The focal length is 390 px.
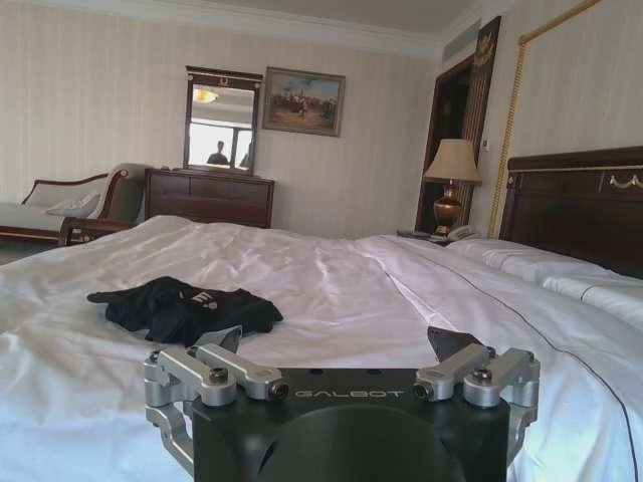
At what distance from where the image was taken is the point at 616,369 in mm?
674

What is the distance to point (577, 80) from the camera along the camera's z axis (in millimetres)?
2041

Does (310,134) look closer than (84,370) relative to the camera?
No

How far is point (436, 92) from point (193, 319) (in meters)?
3.995

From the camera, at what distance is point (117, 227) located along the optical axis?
83.32 inches

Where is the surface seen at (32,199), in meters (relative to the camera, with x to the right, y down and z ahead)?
(-2.725, -0.439, 3.736)

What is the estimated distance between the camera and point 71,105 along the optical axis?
148.62 inches

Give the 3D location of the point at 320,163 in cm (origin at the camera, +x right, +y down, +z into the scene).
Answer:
(4.6, -85.4, 410.5)

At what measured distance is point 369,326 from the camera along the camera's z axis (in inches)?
34.62

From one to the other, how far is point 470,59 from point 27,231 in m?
3.976

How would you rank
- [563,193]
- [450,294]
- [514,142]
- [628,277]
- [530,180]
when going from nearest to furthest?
[450,294]
[628,277]
[563,193]
[530,180]
[514,142]

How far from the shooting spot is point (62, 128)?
3.797 metres

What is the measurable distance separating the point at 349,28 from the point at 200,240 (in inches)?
129.09

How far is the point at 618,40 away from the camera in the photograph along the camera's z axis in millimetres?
1807

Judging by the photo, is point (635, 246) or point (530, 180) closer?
point (635, 246)

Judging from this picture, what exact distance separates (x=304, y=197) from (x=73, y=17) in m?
2.755

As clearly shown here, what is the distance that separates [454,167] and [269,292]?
2.180 meters

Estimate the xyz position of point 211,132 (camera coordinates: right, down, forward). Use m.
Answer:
(-1.049, -1.129, 3.915)

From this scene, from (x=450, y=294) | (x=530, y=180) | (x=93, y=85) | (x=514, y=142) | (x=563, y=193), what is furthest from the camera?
(x=93, y=85)

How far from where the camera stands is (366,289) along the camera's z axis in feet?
3.760

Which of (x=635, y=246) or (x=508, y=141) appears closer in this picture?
(x=635, y=246)

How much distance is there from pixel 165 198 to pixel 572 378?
346.8 centimetres

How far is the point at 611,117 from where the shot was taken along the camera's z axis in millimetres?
1805
